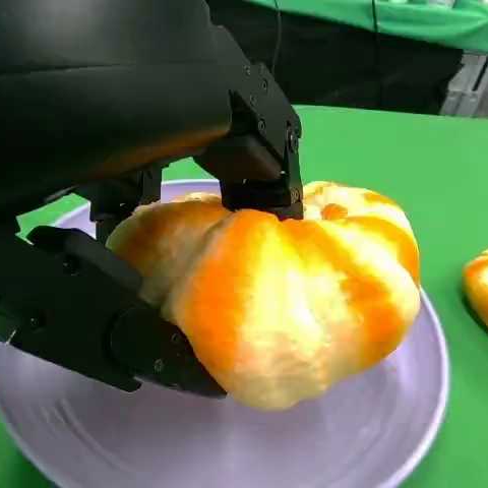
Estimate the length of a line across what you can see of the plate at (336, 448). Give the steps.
Actual span ≈ 16.1 cm
Opposite edges: (7, 429), (448, 386)
Span in the image = √((448 - 7)² + (429 - 386)²) = 443 px
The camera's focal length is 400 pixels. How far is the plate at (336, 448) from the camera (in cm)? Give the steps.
Distance = focal length · actual span / span in the image = 400 · 16.1 / 443 = 14.5 cm
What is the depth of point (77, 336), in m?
0.08
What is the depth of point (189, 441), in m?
0.15
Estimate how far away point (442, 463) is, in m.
0.15
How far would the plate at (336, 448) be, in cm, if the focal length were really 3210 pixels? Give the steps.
Distance = focal length · actual span / span in the image = 3210 · 16.1 / 443 = 116.7 cm
